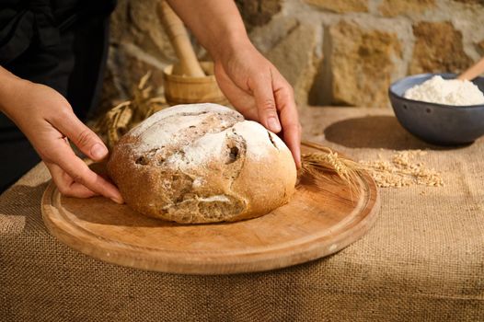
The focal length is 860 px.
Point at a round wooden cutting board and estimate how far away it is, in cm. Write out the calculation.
Position in the image: (216, 241)
Endpoints: (56, 235), (371, 224)
Size in pixels = √((371 − 56)² + (235 − 224)²) = 315 px
Actual size ≈ 36.9 cm
Depth = focal length × actual size ÷ size in pixels = 860 × 36.9 ÷ 315 = 100.7 cm
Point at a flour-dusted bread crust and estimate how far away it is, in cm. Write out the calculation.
Position in the image: (201, 166)
Endpoints: (109, 161), (295, 172)
Size in pixels = √((295 − 109)² + (172 − 161)²) = 186 px
Actual size ≈ 22.5 cm
Depth = focal length × actual size ÷ size in pixels = 860 × 22.5 ÷ 186 = 104.0 cm
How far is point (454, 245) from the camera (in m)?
1.025
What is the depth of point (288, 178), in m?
1.067
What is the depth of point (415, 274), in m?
1.007
